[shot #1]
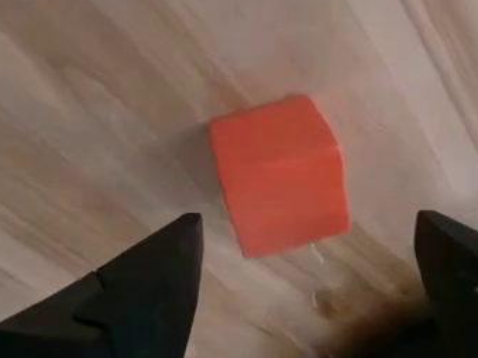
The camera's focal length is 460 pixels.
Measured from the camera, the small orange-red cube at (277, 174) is 11 centimeters away.
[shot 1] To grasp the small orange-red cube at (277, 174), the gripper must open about 3 centimeters.
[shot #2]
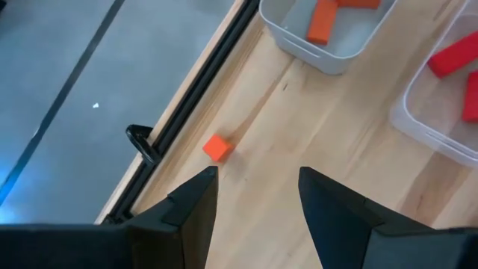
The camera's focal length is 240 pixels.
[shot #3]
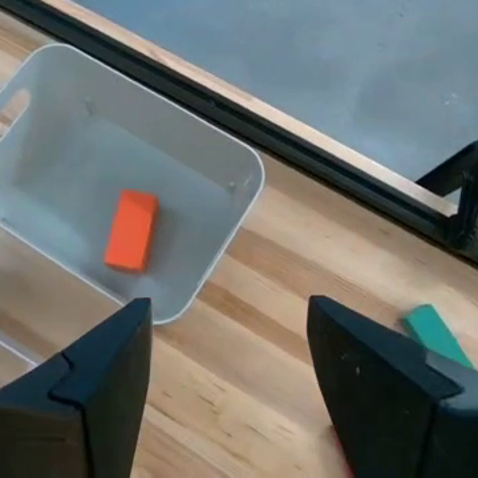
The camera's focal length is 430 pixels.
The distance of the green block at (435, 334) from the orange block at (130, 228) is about 25 centimeters.
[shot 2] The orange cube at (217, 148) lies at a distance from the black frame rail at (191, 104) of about 9 centimeters.
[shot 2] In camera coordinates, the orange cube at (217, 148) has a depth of 36 centimeters.
